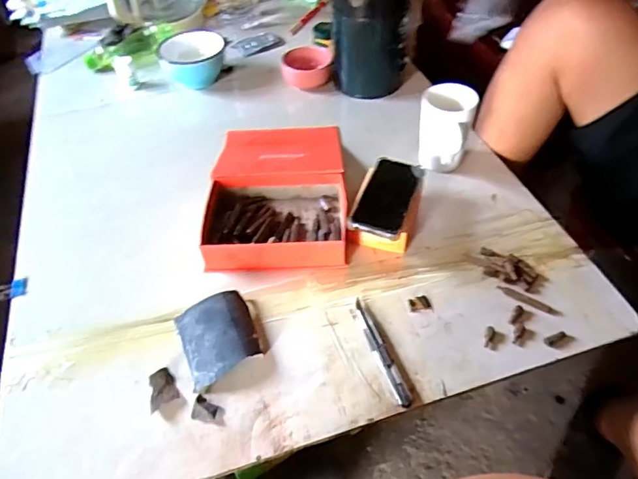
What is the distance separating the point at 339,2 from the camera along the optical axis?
899 millimetres

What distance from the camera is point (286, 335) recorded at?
2.097ft

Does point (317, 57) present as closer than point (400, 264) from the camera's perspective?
No

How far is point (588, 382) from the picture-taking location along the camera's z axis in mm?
1033

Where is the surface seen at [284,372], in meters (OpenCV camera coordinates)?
(-0.043, 0.162, 0.609)

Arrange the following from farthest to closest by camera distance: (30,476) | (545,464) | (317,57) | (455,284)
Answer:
1. (317,57)
2. (545,464)
3. (455,284)
4. (30,476)

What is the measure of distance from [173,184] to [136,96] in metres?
0.248

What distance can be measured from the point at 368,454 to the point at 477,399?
0.838 ft

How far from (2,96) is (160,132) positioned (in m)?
1.136

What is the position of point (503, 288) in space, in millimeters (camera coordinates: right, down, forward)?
(248, 65, 671)

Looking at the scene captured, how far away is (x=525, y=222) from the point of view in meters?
0.761

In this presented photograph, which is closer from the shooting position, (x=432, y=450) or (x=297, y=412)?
(x=297, y=412)

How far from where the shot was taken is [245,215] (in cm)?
75.7

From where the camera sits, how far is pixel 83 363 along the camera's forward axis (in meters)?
0.629

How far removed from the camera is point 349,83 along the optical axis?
39.30 inches

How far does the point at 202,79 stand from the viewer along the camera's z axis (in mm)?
1045

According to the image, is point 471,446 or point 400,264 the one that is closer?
point 400,264

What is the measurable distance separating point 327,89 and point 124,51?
477 millimetres

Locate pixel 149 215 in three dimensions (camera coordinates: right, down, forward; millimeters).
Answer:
(-296, -42, 871)

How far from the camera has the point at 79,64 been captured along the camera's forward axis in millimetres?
1106

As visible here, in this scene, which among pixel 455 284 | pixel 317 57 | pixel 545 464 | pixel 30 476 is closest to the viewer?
pixel 30 476

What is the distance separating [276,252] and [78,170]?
0.439 m

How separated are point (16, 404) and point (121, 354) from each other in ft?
0.419
